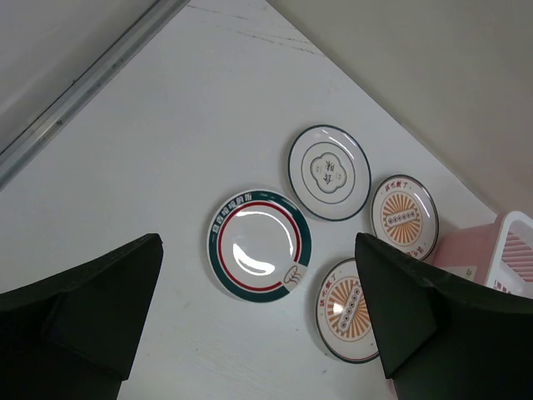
In this image, the depth of the green-rimmed plate near (x=260, y=235) is roughly 53 centimeters.
